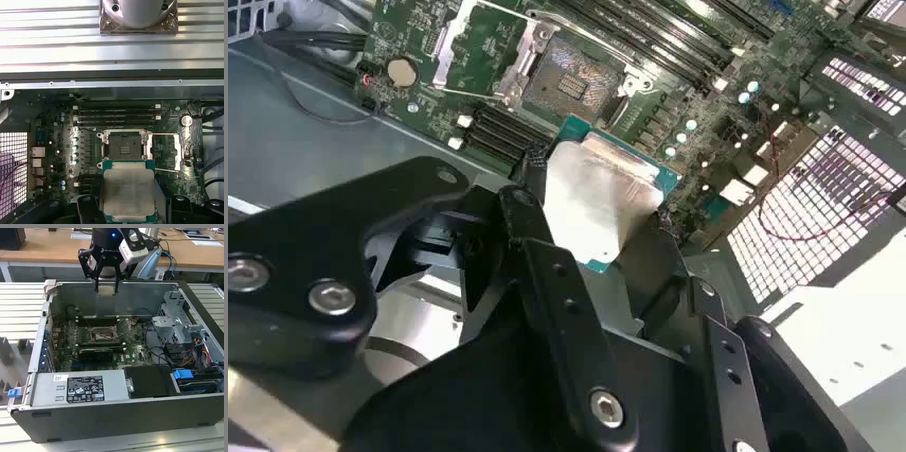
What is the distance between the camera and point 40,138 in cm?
34.0

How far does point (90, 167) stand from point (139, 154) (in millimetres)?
92

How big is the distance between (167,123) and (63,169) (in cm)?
21.0

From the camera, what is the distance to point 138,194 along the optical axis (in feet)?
0.499

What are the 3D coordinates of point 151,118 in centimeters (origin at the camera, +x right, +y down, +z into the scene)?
(7.2, 1.2, 33.8)

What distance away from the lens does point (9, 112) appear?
22.2 cm

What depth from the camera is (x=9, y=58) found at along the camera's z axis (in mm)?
390

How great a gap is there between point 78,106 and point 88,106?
0.059 ft

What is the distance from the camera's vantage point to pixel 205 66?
14.28 inches

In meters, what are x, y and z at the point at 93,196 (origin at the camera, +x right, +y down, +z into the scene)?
(-0.012, 0.054, 0.117)

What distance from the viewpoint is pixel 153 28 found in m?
0.368

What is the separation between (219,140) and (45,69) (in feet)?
1.217

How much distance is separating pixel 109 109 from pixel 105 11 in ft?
0.661

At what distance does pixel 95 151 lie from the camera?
0.340 metres

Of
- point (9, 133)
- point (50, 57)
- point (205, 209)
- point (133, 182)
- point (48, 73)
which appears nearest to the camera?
point (205, 209)

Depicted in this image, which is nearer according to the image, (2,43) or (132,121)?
(132,121)

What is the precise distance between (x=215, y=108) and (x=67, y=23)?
34.7 cm

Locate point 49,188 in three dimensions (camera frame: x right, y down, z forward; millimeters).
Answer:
(-113, 140, 337)

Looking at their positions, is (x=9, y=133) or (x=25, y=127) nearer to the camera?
(x=9, y=133)

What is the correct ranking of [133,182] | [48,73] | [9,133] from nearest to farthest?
1. [133,182]
2. [48,73]
3. [9,133]

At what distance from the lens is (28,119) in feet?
0.922

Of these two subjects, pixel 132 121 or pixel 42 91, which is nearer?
pixel 42 91

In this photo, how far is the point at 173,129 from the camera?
0.336 metres
